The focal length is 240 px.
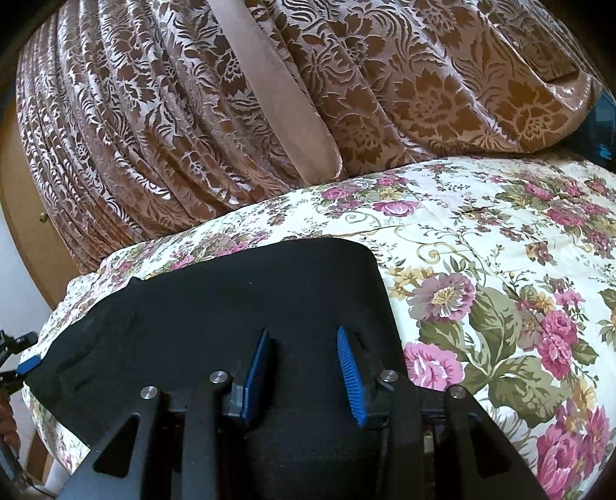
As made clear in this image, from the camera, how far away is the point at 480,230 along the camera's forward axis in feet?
0.65

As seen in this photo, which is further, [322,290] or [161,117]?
[161,117]

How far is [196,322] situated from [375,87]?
56.0 cm

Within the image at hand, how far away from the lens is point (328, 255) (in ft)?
0.57

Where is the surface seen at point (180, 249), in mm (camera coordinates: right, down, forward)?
(-249, -40, 434)

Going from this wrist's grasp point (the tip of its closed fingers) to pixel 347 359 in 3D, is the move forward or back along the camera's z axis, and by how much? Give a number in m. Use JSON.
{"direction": "back", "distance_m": 0.037}

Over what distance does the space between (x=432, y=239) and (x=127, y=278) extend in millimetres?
604

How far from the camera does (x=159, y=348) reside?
155 mm

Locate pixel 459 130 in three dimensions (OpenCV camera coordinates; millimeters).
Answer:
(340, -302, 366)

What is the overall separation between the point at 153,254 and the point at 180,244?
106 millimetres

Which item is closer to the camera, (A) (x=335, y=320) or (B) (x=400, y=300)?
(A) (x=335, y=320)

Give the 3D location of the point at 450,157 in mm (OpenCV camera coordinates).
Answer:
(341, -259, 427)

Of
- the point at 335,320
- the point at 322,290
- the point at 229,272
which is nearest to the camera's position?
the point at 335,320

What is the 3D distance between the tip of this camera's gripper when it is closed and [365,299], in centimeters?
4.1

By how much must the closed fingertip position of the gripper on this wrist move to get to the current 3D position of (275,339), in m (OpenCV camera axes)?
(-0.017, 0.003, 0.001)

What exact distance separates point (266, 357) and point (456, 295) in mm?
139

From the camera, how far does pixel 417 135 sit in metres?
0.45

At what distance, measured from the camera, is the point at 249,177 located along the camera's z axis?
0.52 metres

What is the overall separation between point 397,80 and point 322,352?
0.54 m

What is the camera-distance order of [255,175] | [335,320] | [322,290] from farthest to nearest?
1. [255,175]
2. [322,290]
3. [335,320]

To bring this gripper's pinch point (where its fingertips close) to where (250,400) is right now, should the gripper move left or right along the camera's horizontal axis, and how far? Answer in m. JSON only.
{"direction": "left", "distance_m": 0.020}

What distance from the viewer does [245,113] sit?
46.1 centimetres

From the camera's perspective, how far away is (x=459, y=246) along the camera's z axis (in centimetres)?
19.1

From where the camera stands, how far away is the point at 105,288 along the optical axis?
47.1cm

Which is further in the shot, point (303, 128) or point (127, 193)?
point (127, 193)

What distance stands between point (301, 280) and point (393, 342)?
7.6 centimetres

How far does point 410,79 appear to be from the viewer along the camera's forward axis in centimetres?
33.3
